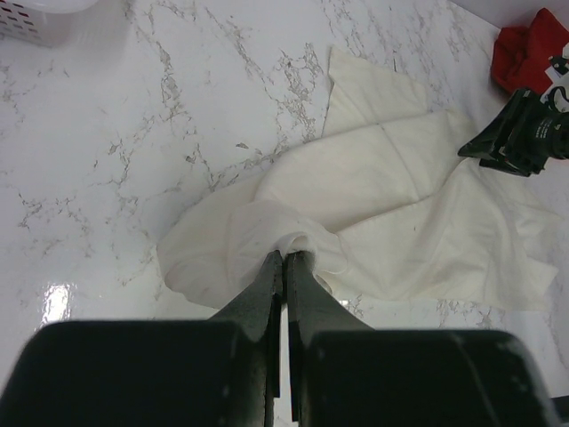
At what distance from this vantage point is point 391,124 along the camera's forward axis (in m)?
0.50

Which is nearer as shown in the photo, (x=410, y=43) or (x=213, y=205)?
(x=213, y=205)

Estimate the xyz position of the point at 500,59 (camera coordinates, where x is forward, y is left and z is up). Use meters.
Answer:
(0.667, -0.409, 0.303)

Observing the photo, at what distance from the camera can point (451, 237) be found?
0.50m

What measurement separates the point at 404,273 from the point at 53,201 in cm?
39.0

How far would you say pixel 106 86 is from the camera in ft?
1.12

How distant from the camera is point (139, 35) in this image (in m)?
0.37

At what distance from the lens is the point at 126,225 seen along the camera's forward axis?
32.5cm

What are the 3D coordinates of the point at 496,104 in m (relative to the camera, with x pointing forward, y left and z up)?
(0.652, -0.393, 0.210)

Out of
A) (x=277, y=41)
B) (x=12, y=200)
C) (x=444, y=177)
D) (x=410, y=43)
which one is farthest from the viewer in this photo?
(x=410, y=43)

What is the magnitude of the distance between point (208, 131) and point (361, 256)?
0.742 ft

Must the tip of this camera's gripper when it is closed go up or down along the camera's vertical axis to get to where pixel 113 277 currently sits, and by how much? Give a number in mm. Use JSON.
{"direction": "down", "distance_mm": 38}

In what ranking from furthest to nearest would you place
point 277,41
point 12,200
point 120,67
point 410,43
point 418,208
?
point 410,43 → point 418,208 → point 277,41 → point 120,67 → point 12,200

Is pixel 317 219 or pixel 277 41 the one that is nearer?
pixel 317 219

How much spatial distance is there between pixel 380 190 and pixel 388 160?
4.8 cm

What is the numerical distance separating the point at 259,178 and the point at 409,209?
214 millimetres

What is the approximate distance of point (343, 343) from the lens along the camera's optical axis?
3.3 cm

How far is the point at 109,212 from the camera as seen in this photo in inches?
12.62

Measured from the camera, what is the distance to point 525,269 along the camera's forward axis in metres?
0.58

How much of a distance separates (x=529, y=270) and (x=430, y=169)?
262 mm

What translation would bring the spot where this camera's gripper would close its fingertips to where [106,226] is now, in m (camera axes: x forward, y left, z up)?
(0.167, 0.166, 0.008)

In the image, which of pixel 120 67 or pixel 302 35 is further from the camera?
pixel 302 35

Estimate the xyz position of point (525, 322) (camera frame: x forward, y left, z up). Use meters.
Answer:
(0.556, -0.383, -0.173)

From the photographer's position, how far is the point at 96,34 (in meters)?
0.35

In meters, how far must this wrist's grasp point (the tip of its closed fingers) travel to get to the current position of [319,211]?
0.27

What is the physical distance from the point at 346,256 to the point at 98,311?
242 millimetres

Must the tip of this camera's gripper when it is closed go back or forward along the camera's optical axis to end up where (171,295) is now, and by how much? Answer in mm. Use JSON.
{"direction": "forward", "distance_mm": 180}
